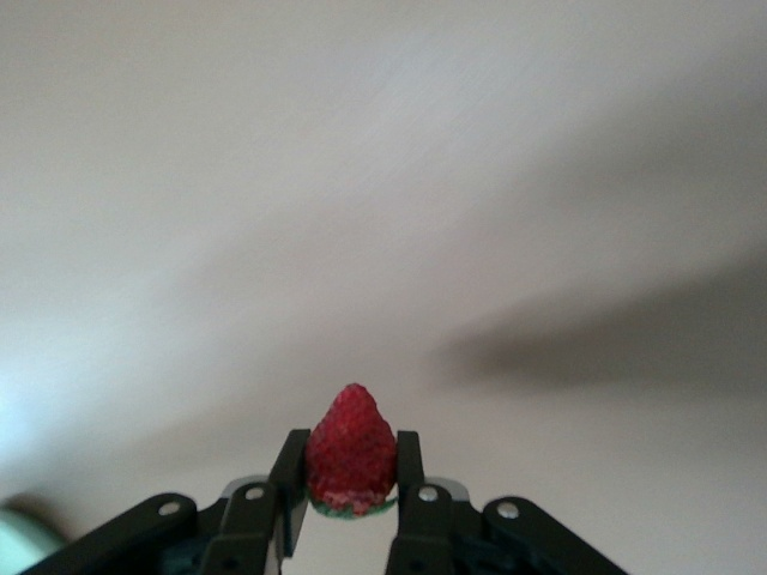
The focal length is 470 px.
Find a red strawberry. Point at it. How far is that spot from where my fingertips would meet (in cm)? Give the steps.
Where the fingertips would meet: at (356, 458), depth ≈ 16.4 cm
Red strawberry: at (352, 443), depth ≈ 13.6 cm
Ahead = object depth − fingertip depth = 13.6 − 16.4 = -2.8 cm
Right of the fingertips ≈ 0.1 cm
Down from the fingertips ≈ -1.5 cm
Total distance = √(ahead² + right² + down²) = √((-2.8)² + 0.1² + (-1.5)²) = 3.2 cm
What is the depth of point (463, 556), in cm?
10.6
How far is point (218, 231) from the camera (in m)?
0.252
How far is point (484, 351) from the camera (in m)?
0.214
